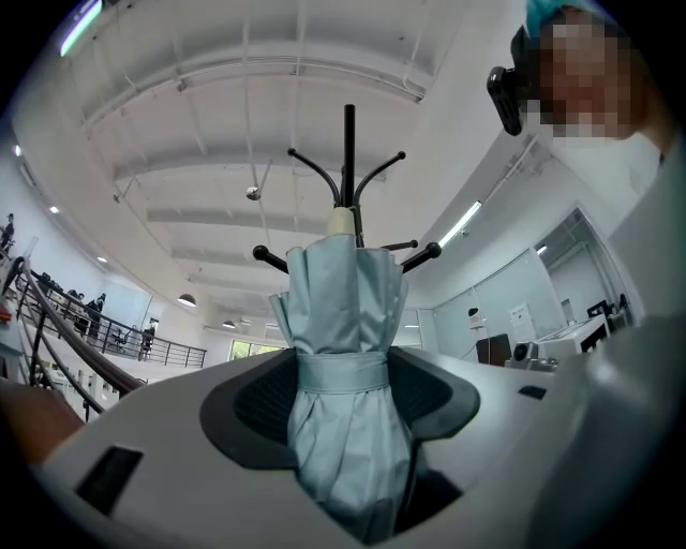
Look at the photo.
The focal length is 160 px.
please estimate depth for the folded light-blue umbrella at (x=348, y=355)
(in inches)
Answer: The depth is 3.2in.
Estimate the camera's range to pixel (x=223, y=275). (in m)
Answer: I'd estimate 4.103m.
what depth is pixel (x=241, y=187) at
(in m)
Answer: 2.280m from the camera.
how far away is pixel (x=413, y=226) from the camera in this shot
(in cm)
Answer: I'd estimate 143.3cm.
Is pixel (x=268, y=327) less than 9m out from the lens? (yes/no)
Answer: yes
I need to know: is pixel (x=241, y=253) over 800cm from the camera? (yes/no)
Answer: no
